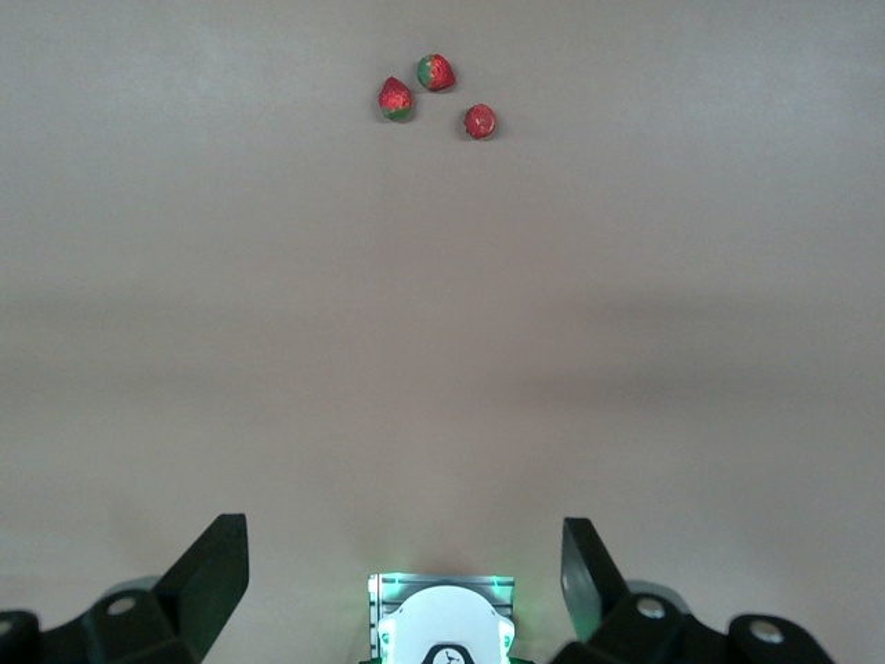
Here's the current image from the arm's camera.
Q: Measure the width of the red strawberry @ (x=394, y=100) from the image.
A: roughly 3.3 cm
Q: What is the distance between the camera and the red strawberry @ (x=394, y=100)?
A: roughly 51.0 cm
